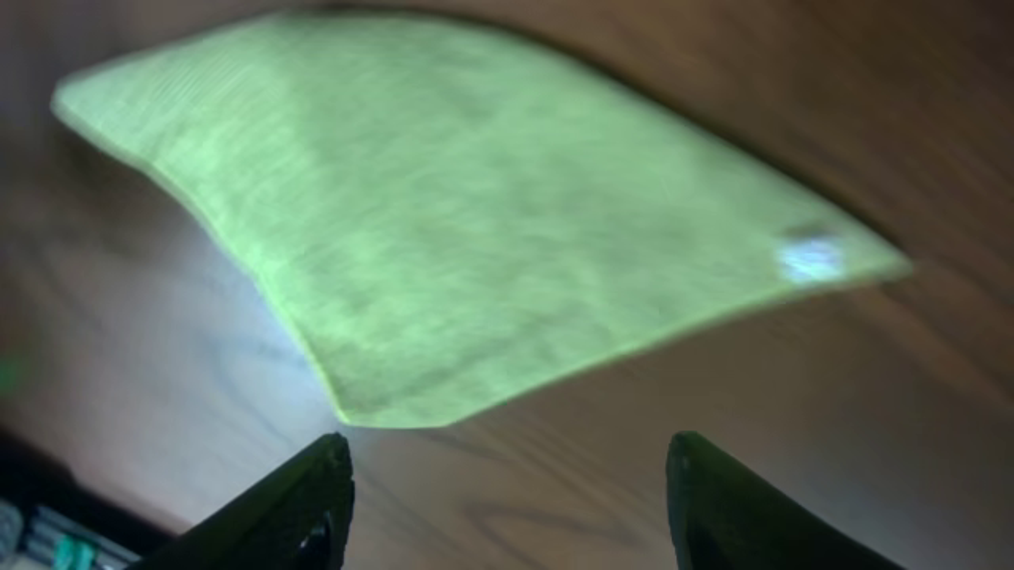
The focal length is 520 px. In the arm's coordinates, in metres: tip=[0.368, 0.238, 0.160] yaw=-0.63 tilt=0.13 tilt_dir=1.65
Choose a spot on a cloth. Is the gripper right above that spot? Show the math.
Cloth: pixel (484, 220)
Where the gripper would land: (533, 240)
Gap right in the image ≈ -0.025 m
Gap up in the image ≈ 0.009 m
Image right, in the arm's axes = (cos(yaw), sin(yaw)) = (cos(-0.63), sin(-0.63)) = (0.808, -0.589)
Image up, in the arm's axes = (-sin(yaw), cos(yaw)) = (0.589, 0.808)
Move = gap right × image right + gap up × image up = -0.025 × (0.808, -0.589) + 0.009 × (0.589, 0.808) = (-0.015, 0.022) m
New position = tip + move = (0.368, 0.238) + (-0.015, 0.022) = (0.353, 0.260) m
Length of the move = √((-0.015)² + 0.022²) = 0.027 m
Lined up (within 0.02 m)? 0.027 ≥ 0.02, so no
